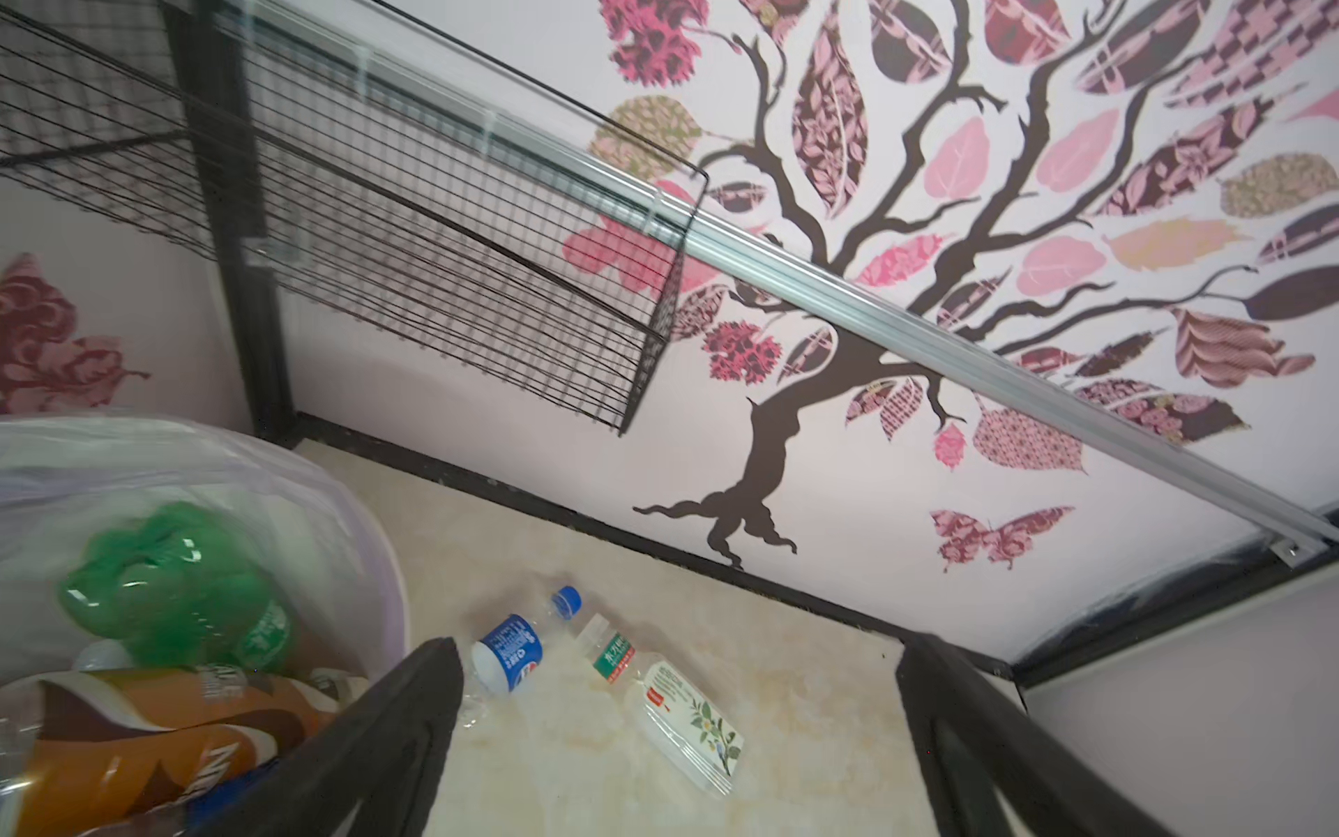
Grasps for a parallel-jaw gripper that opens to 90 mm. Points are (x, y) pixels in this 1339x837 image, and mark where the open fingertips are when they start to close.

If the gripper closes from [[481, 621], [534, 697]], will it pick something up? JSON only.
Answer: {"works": true}

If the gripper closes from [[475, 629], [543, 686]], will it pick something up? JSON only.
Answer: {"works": true}

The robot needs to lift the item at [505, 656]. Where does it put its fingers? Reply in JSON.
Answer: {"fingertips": [[483, 631], [527, 693]]}

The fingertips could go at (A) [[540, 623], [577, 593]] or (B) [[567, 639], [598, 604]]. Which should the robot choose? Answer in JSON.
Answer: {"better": "A", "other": "slips"}

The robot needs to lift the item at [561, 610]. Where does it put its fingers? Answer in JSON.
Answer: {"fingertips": [[547, 638], [583, 592]]}

